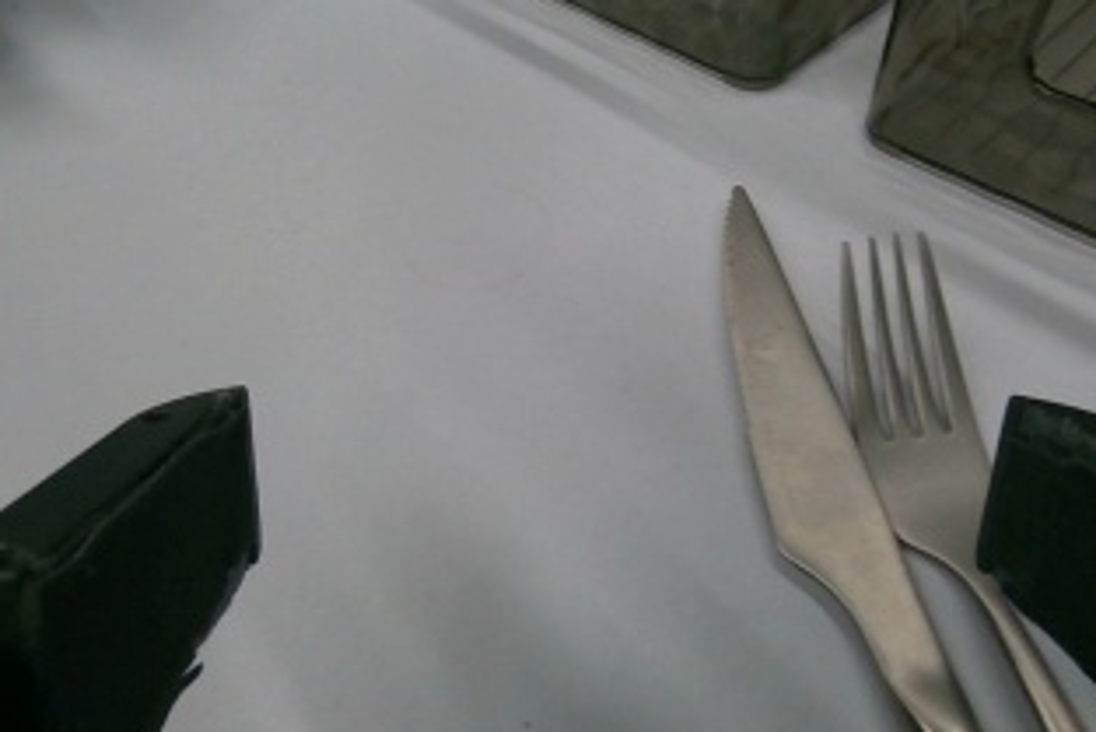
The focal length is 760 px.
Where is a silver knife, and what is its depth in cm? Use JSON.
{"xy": [831, 523], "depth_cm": 14.0}
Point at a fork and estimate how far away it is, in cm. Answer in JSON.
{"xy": [912, 422], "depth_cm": 15.2}
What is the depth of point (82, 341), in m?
0.20
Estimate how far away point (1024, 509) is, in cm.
7.9
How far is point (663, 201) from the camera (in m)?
0.20
